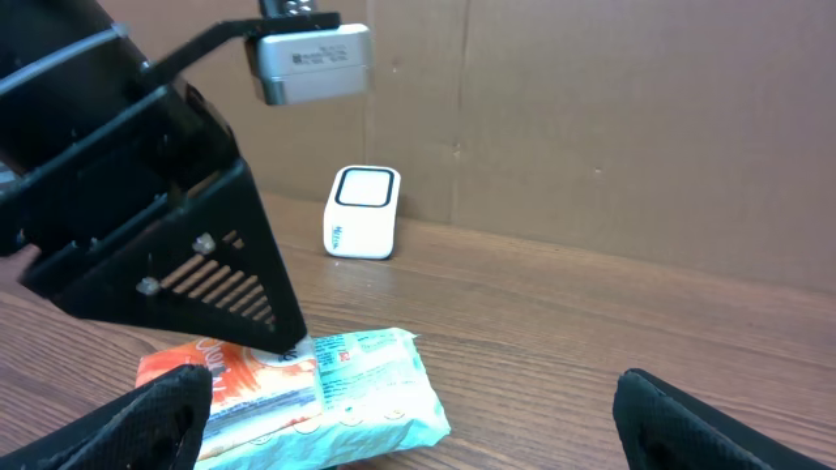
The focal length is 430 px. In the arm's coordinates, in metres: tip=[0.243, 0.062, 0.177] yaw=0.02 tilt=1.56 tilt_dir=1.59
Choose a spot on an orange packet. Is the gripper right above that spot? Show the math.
Orange packet: pixel (265, 383)
Spot straight below the gripper: below the image
Error right in the image ≈ -0.060 m
Error up in the image ≈ 0.065 m
Image right, in the arm's axes = (cos(yaw), sin(yaw)) = (cos(0.02), sin(0.02)) = (1.000, 0.020)
Image up, in the arm's axes = (-sin(yaw), cos(yaw)) = (-0.020, 1.000)
Move = error right × image right + error up × image up = -0.060 × (1.000, 0.020) + 0.065 × (-0.020, 1.000) = (-0.061, 0.064) m
New position = tip + move = (0.243, 0.062) + (-0.061, 0.064) = (0.182, 0.126) m
Distance to move = √((-0.061)² + 0.064²) = 0.088 m
Lined up (within 0.02 m)? 0.088 ≥ 0.02, so no
